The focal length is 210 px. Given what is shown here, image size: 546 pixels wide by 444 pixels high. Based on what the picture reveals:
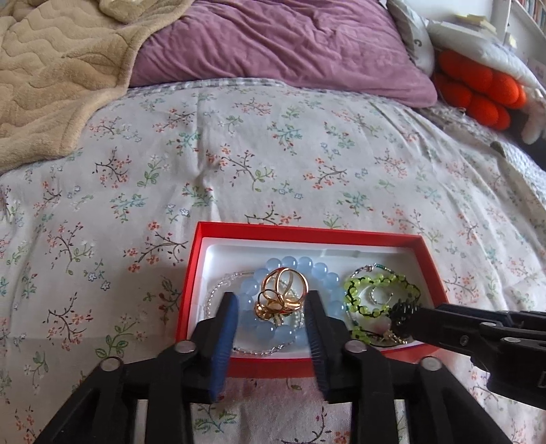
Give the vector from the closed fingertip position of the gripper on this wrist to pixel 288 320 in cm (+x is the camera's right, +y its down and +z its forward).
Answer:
(0.9, 2.1, 1.8)

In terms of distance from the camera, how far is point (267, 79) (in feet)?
1.470

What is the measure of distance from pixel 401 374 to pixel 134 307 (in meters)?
0.185

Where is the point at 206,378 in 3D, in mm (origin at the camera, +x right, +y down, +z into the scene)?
(-20, 45, 64)

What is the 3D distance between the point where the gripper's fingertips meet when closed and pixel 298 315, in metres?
0.033

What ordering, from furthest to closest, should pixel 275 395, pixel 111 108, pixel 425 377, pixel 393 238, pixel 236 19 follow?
1. pixel 236 19
2. pixel 111 108
3. pixel 393 238
4. pixel 275 395
5. pixel 425 377

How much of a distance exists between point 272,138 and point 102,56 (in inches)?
15.98

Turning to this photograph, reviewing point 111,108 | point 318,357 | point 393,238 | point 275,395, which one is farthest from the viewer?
point 111,108

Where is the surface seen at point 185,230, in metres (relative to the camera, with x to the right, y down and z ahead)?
(-0.083, 0.001, 0.226)

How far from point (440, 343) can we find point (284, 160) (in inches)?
10.30

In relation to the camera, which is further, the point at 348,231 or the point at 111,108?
the point at 111,108

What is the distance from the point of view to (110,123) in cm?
30.0

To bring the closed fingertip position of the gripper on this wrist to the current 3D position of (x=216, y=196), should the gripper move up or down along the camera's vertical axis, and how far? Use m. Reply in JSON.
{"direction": "up", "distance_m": 0.069}

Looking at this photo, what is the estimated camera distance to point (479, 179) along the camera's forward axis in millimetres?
341

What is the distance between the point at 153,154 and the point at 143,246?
0.134m

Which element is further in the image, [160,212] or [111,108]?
[111,108]

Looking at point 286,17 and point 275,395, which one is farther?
point 286,17

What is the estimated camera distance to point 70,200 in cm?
24.1

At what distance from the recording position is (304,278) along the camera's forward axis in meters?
0.155

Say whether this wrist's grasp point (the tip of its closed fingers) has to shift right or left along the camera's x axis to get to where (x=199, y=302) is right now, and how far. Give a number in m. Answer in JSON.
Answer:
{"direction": "left", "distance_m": 0.046}

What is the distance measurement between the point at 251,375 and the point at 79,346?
13.9cm

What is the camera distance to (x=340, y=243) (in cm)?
18.8

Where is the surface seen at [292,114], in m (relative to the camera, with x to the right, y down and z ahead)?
(0.028, -0.170, 0.344)

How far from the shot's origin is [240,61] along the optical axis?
45.3cm

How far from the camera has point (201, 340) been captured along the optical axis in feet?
0.259

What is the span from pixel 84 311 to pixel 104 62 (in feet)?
1.567

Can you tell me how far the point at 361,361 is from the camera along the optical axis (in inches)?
2.63
